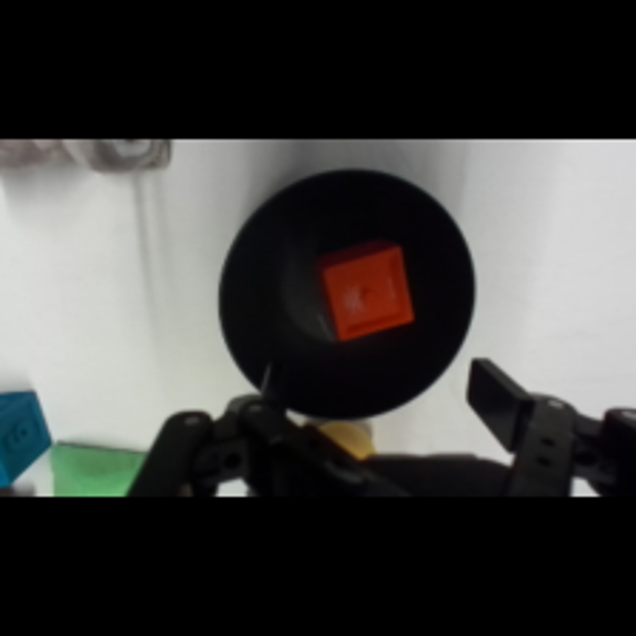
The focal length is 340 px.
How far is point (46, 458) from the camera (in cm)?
31.7
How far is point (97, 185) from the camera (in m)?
0.256
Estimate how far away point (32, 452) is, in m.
0.293
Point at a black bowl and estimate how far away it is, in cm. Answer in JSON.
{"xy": [273, 310], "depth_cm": 28.0}
